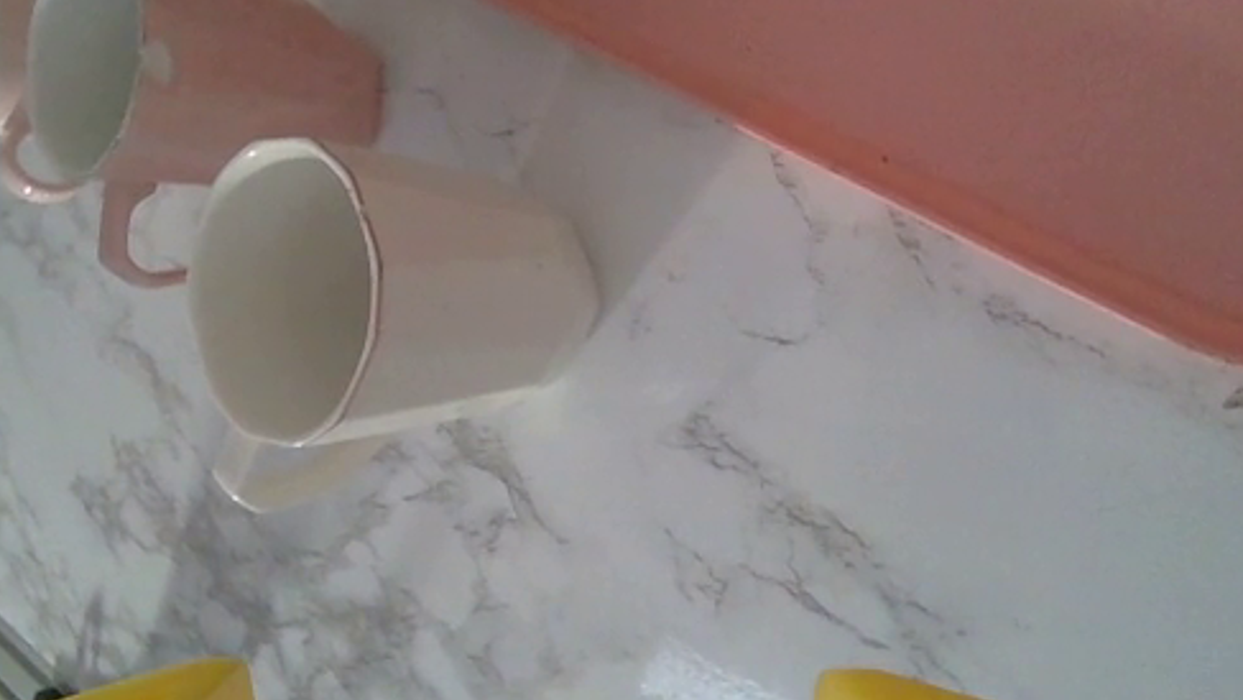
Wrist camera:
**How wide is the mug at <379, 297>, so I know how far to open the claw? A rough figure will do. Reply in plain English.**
I'd estimate 11 cm.

